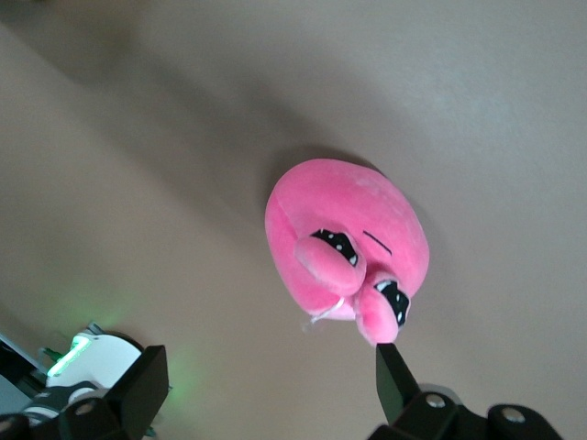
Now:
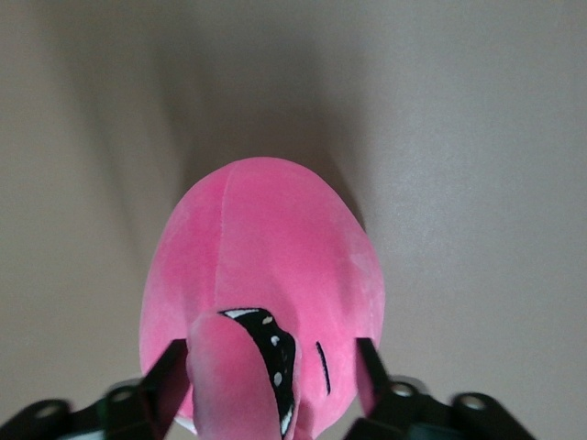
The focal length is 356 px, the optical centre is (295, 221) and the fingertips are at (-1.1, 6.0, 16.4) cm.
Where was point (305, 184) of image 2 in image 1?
[313, 167]
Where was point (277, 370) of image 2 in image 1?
[337, 244]
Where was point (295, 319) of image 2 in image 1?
[342, 226]
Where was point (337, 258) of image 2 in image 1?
[347, 188]
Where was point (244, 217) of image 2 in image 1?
[292, 202]
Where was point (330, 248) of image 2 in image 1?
[341, 186]
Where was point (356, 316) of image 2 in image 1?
[376, 208]
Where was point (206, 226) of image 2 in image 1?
[280, 219]
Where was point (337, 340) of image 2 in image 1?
[373, 224]
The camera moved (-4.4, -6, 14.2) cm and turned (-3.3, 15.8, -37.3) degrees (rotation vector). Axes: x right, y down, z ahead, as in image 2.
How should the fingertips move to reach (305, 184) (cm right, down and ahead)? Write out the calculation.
In image 1: (313, 167)
Lens distortion: small
Without the rotation = (313, 167) rotated by (3.3, -15.8, 37.3) degrees = (257, 138)
Shift in x = 257 - 305 = -48 px
Pixels from centre = 257 - 295 = -38 px
Depth = (focal length * move right - pixels from centre * move ahead) / shift = (356 * (-4.4) - (-38) * 14.2) / (-48) = (-1566.4 - (-539.6)) / (-48) = -1026.8 / (-48) = 21.4 cm
Right of the camera = (x - centre x) * depth / focal length = (305 - 295) * 21.4 / 356 = 0.6 cm
Down from the camera = (y - centre y) * depth / focal length = (184 - 221) * 21.4 / 356 = -2.2 cm
From the fingertips = (right, down, depth) - fingertips = (0.6, -2.2, 21.4) - (-1.1, 6.0, 16.4) = (1.7, -8.2, 5.0) cm
Would closing now pinch that exact spot? no
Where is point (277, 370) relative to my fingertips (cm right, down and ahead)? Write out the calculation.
In image 1: (337, 244)
Lens distortion: small
Without the rotation = (337, 244) rotated by (3.3, -15.8, 37.3) degrees = (229, 215)
Shift in y = 215 - 370 = -155 px
Pixels from centre = 215 - 221 = -6 px
Depth = (focal length * move down - pixels from centre * move ahead) / shift = (356 * (-6) - (-6) * 14.2) / (-155) = (-2136 - (-85.2)) / (-155) = -2050.8 / (-155) = 13.2 cm
Right of the camera = (x - centre x) * depth / focal length = (277 - 295) * 13.2 / 356 = -0.7 cm
Down from the camera = (y - centre y) * depth / focal length = (370 - 221) * 13.2 / 356 = 5.5 cm
From the fingertips = (right, down, depth) - fingertips = (-0.7, 5.5, 13.2) - (-1.1, 6.0, 16.4) = (0.4, -0.5, -3.2) cm
Would closing now pinch that exact spot? maybe
